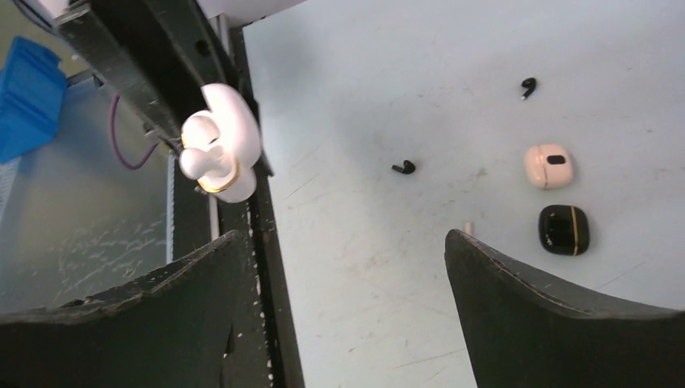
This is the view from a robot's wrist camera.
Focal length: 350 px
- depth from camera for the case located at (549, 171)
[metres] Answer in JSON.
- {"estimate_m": 0.375}
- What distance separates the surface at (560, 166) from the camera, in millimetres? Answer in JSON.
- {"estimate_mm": 374}
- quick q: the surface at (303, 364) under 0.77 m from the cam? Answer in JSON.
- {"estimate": true}
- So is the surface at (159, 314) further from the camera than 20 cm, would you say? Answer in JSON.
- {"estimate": false}
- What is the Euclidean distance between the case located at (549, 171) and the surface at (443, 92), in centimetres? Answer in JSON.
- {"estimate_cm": 18.6}
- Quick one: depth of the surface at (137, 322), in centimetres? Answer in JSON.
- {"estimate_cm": 7.3}
